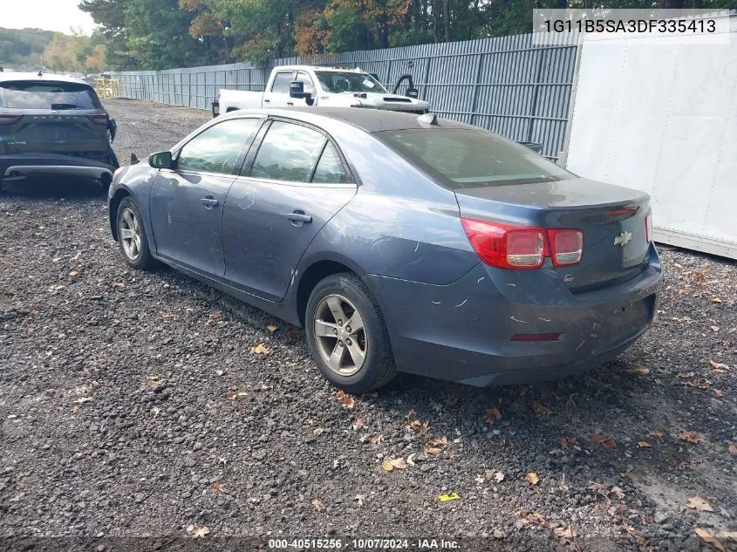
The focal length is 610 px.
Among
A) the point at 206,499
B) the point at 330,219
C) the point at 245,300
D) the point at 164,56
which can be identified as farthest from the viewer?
the point at 164,56

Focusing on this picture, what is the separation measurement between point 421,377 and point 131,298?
2.74m

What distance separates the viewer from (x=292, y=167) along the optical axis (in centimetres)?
411

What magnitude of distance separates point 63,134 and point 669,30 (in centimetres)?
798

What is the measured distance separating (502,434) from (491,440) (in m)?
0.09

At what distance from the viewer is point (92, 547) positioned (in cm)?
253

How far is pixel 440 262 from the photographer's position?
123 inches

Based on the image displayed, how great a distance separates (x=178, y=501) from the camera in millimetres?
2805

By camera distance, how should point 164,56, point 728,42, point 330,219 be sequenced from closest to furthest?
point 330,219
point 728,42
point 164,56

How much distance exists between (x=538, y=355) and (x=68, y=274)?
466 cm

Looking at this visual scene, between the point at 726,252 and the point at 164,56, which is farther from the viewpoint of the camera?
the point at 164,56

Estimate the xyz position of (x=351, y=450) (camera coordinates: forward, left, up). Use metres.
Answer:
(3.24, 0.09, -0.93)

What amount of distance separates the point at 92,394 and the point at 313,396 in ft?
4.39

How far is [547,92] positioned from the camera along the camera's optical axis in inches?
460

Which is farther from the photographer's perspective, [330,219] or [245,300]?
[245,300]

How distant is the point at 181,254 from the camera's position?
5016 mm

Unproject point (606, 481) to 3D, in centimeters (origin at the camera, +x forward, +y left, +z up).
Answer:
(297, -116, -101)

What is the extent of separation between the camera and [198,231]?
4734 millimetres

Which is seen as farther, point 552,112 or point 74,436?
point 552,112

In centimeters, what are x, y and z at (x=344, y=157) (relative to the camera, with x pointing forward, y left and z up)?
(382, 15, 75)

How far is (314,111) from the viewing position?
4316mm

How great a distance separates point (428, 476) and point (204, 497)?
3.56 feet

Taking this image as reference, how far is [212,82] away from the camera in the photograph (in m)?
32.4
